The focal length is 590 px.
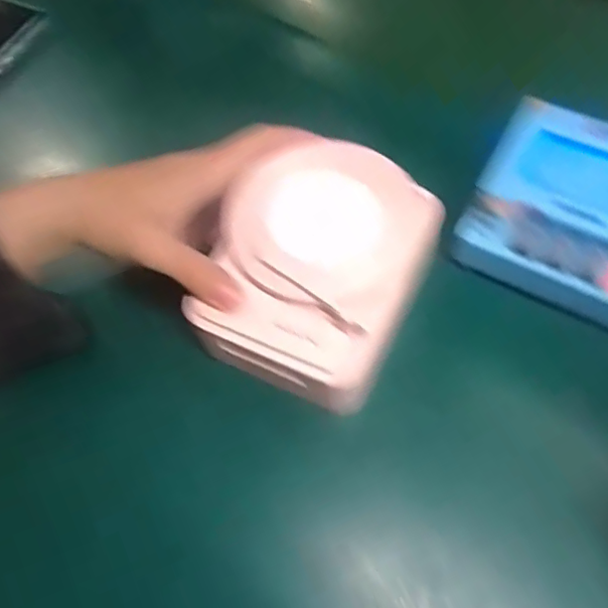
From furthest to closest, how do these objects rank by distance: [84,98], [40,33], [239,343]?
[84,98] → [40,33] → [239,343]

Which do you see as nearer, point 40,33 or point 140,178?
point 140,178

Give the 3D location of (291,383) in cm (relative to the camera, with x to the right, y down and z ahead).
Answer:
(-0.6, 4.0, 30.0)

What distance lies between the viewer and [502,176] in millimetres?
319

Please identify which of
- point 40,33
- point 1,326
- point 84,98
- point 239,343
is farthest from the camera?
point 84,98

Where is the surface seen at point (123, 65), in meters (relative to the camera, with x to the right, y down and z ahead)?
(-0.159, -0.209, 0.519)

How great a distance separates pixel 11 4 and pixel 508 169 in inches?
17.03

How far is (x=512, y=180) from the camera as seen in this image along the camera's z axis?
31.8 cm

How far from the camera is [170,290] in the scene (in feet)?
1.183

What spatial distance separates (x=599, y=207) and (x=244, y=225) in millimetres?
187

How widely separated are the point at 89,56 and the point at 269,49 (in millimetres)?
153

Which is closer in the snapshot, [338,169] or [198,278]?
[198,278]

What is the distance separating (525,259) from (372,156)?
0.100 meters

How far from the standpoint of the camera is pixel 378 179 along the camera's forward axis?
1.057 ft

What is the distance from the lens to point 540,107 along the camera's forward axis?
13.26 inches

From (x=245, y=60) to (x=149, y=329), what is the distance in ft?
0.962

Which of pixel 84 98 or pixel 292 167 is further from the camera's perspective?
pixel 84 98

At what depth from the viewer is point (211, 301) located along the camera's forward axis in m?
0.299

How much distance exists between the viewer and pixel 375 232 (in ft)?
1.002

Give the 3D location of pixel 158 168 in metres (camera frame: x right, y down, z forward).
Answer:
(-0.078, -0.073, 0.319)

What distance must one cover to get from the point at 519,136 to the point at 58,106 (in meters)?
0.416

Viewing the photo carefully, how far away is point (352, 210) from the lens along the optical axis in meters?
0.313

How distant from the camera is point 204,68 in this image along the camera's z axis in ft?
1.762
